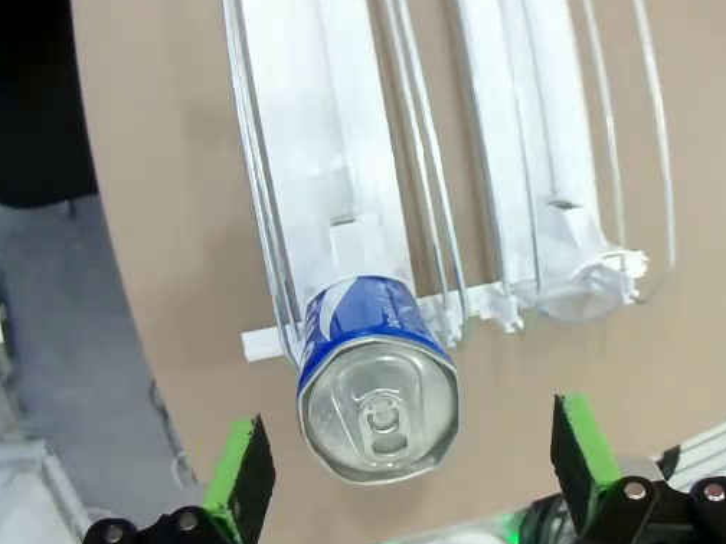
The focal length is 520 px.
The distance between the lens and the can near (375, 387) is 15.2 cm.
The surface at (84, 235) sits 116.5 cm from the camera.
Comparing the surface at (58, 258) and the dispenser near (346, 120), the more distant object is the surface at (58, 258).
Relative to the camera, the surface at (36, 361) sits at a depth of 122.2 cm.
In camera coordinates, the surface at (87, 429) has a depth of 127.3 cm.
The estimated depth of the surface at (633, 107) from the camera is 28.0 cm.
